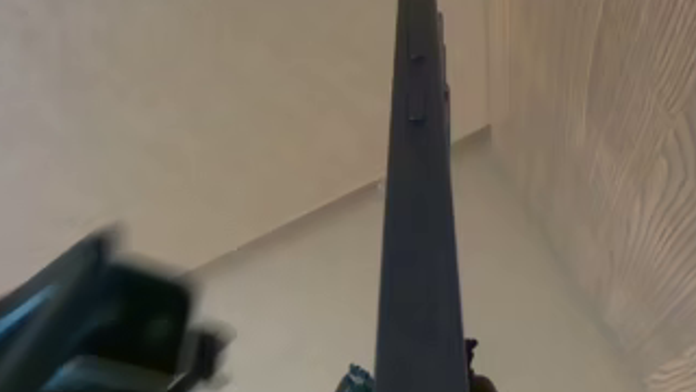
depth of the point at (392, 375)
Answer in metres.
0.075 metres, roughly.
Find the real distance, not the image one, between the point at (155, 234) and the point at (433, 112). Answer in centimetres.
I get 75.4 centimetres.
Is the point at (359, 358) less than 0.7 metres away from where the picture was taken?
nope
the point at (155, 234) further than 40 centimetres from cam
yep
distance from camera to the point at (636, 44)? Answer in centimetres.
Maybe 42.9 centimetres.
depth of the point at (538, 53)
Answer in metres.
It's roughly 0.611 metres from the lens.
